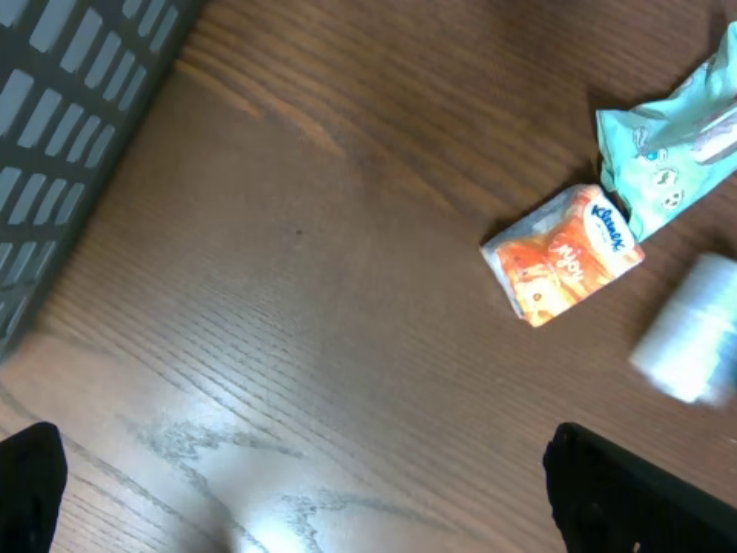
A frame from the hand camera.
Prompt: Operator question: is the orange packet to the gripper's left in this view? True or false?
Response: false

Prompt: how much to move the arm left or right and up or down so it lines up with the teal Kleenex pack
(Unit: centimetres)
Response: right by 20.2 cm, up by 2.0 cm

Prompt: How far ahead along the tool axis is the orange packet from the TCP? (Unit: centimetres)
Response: 17.9 cm

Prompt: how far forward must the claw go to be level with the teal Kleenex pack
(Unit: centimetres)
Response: 19.9 cm

